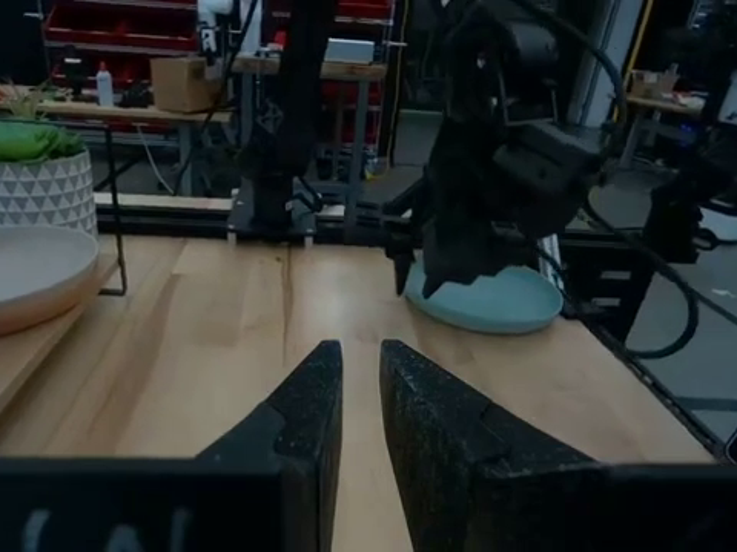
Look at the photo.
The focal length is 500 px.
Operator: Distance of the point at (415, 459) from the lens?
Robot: 8.2 centimeters
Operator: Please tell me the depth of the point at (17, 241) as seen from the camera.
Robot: 47.2 centimeters
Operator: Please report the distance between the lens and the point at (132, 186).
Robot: 296.5 centimeters
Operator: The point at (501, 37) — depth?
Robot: 39.0 centimeters
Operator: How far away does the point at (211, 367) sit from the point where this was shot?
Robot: 42.7 centimeters
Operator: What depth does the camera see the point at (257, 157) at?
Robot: 64.4 centimeters
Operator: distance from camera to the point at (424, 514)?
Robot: 7.8 centimeters
